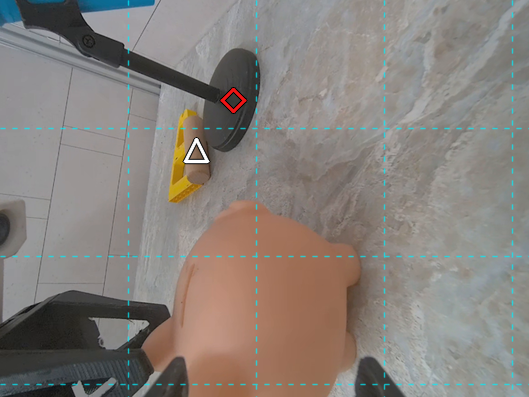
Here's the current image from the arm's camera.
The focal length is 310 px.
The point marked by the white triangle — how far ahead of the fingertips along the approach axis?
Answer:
I'd say 33.1cm.
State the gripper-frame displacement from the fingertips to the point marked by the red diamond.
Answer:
The fingertips need to go 4.8cm to the left, 1.9cm up and 30.0cm forward.
